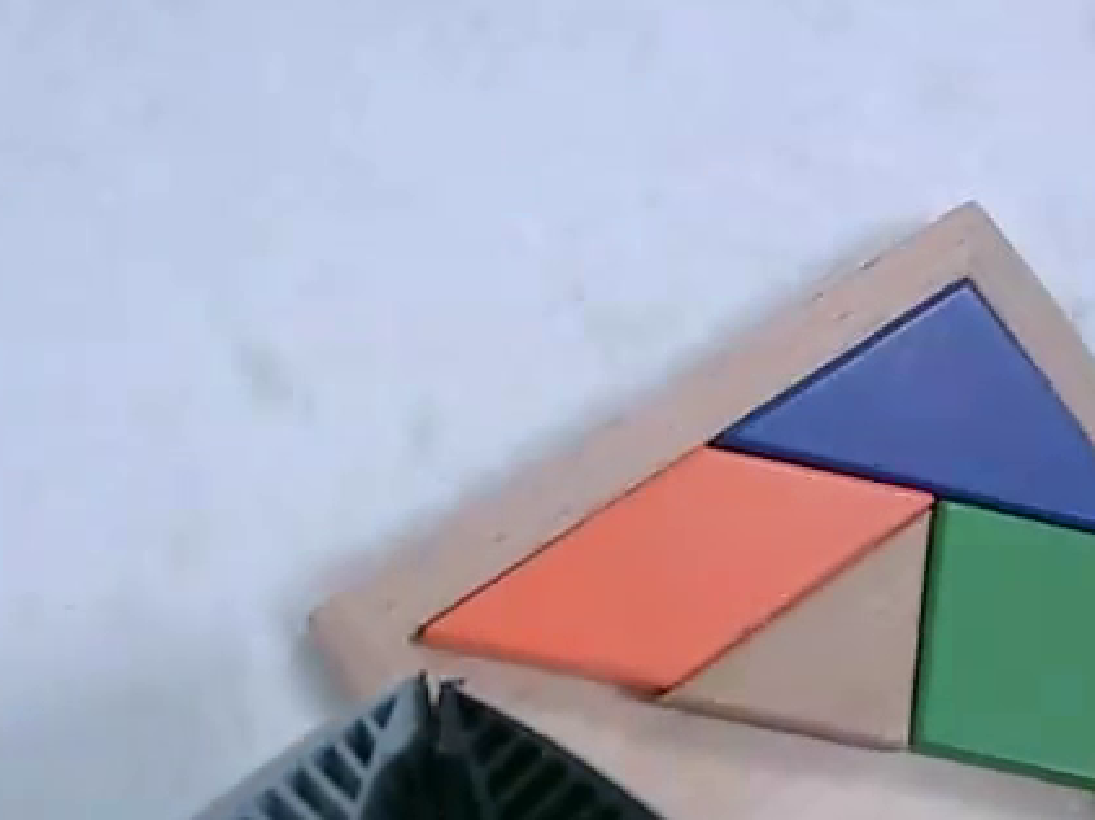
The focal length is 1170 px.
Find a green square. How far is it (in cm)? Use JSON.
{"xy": [1046, 618], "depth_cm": 16.3}
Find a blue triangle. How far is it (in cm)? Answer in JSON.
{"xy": [935, 406], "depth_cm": 17.1}
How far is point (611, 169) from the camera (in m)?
0.187
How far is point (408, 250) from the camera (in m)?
0.180
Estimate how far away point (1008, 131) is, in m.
0.195
